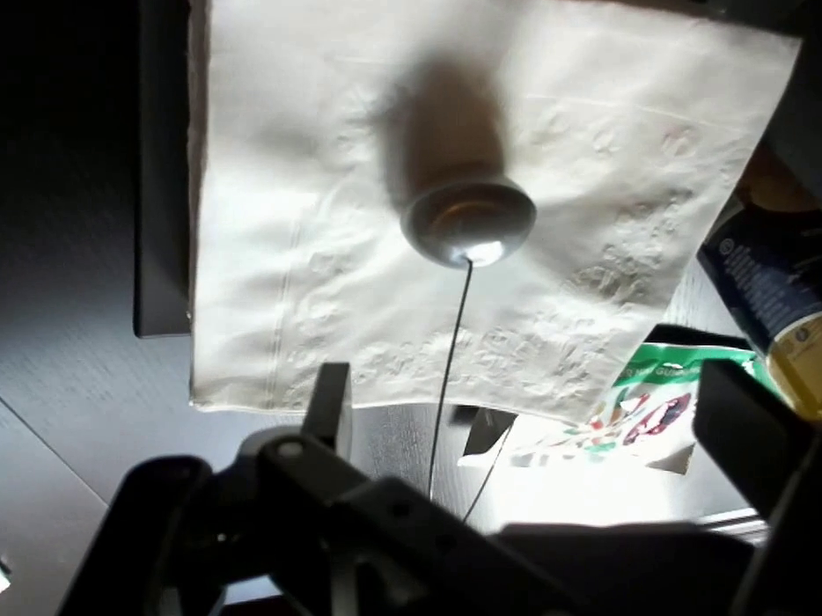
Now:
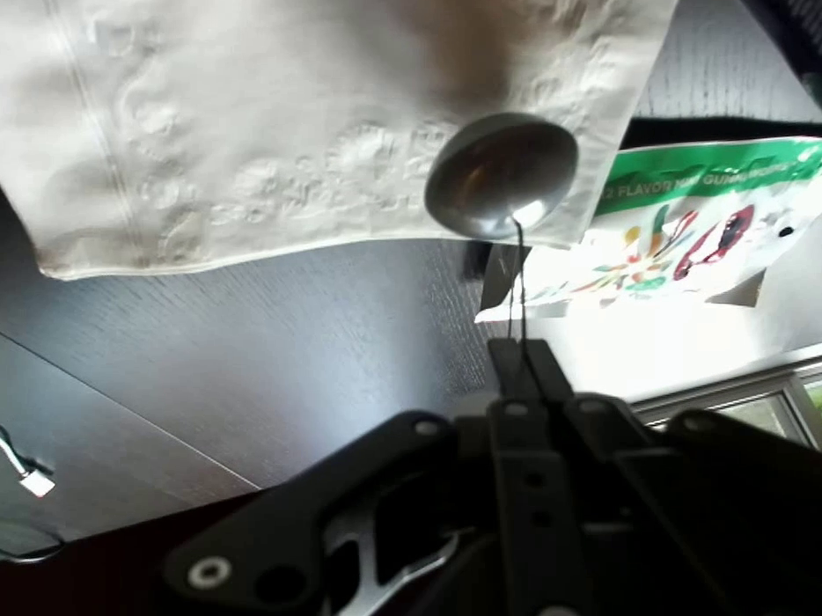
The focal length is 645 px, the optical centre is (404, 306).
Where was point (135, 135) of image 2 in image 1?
[303, 319]
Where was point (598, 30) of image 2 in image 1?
[625, 298]
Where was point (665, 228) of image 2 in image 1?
[623, 404]
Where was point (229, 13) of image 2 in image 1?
[396, 256]
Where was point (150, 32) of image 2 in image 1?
[344, 261]
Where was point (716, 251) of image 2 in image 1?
[658, 425]
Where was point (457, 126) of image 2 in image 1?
[516, 334]
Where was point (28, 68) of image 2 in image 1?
[257, 274]
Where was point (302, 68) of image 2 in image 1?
[427, 290]
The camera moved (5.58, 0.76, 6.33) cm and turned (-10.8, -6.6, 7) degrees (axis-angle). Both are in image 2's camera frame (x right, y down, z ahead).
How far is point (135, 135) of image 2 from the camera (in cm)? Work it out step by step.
Match in image 1: (303, 319)
Lens distortion: small
With the camera's turn undone = (303, 319) rotated by (10.8, 6.6, -7) degrees = (372, 205)
Parallax in x = 372 − 135 = 237 px
Pixels from centre = 372 − 404 = -32 px
Depth = (focal length × move right − pixels from centre × move ahead) ÷ parallax = (645 × 5.58 − (-32) × 6.33) ÷ 237 = (3599.1 − (-202.56)) ÷ 237 = 3801.66 ÷ 237 = 16.0 cm
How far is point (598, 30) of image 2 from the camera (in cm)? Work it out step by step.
Match in image 1: (625, 298)
Lens distortion: small
With the camera's turn undone = (625, 298) rotated by (10.8, 6.6, -7) degrees = (708, 137)
Parallax in x = 708 − 598 = 110 px
Pixels from centre = 708 − 404 = 304 px
Depth = (focal length × move right − pixels from centre × move ahead) ÷ parallax = (645 × 5.58 − 304 × 6.33) ÷ 110 = (3599.1 − 1924.32) ÷ 110 = 1674.78 ÷ 110 = 15.2 cm
